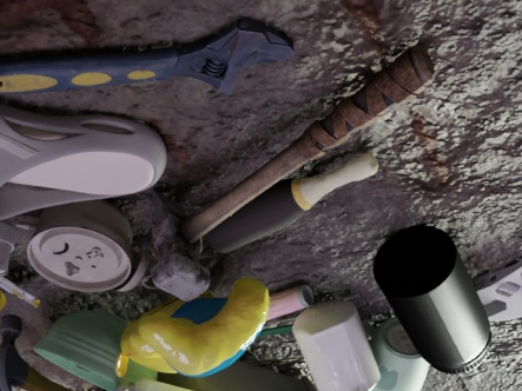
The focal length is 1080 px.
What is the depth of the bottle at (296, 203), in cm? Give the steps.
Edge pixels: (207, 249), (371, 151)
Actual size parallel to the image plane ≈ 18.2 cm
Size in pixels = √((371 - 207)² + (249 - 151)²) = 191 px
Distance from the camera = focal length × actual size / size in pixels = 1080 × 18.2 / 191 = 102.9 cm
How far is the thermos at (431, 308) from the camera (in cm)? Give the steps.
Edge pixels: (399, 230), (470, 371)
Actual size parallel to the image plane ≈ 16.9 cm
Size in pixels = √((470 - 399)² + (371 - 230)²) = 158 px
Distance from the camera = focal length × actual size / size in pixels = 1080 × 16.9 / 158 = 115.5 cm
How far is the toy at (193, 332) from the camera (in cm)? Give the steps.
Edge pixels: (116, 362), (268, 312)
Actual size parallel to the image plane ≈ 16.6 cm
Size in pixels = √((268 - 116)² + (362 - 312)²) = 160 px
Distance from the camera = focal length × actual size / size in pixels = 1080 × 16.6 / 160 = 112.0 cm
